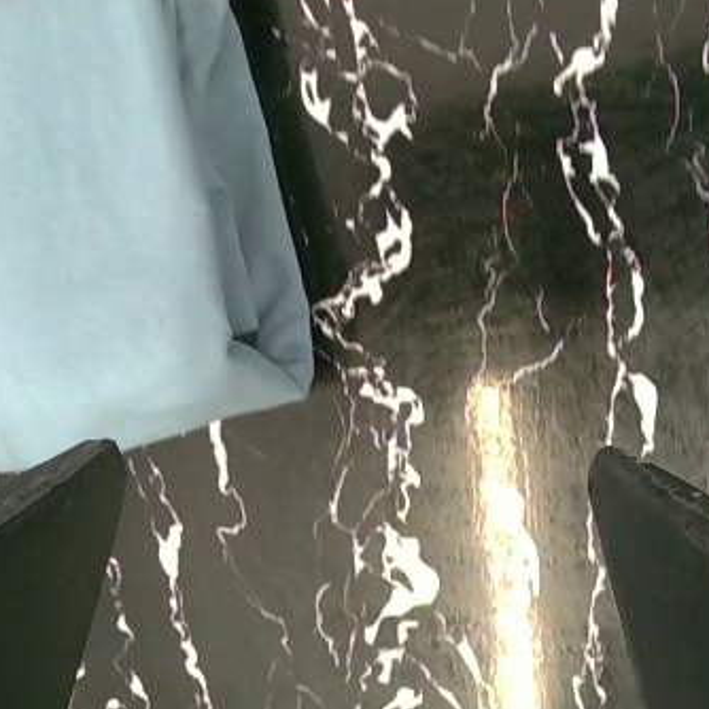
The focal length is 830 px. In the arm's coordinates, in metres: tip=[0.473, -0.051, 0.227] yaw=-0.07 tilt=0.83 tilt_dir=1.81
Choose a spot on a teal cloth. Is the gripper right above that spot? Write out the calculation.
Teal cloth: at (20, 183)
Where the gripper would land: (519, 366)
Offset right in the image: about -0.203 m
Offset up in the image: about 0.076 m
Image right, in the arm's axes = (cos(yaw), sin(yaw)) = (cos(-0.07), sin(-0.07)) = (0.998, -0.070)
Image up, in the arm's axes = (-sin(yaw), cos(yaw)) = (0.070, 0.998)
Move = offset right * image right + offset up * image up = -0.203 * (0.998, -0.070) + 0.076 * (0.070, 0.998) = (-0.197, 0.090) m
Goal = tip + move = (0.473, -0.051) + (-0.197, 0.090) = (0.276, 0.039) m
Length of the move = sqrt((-0.197)^2 + 0.090^2) = 0.217 m
Lined up (within 0.02 m)? 0.217 >= 0.02, so no
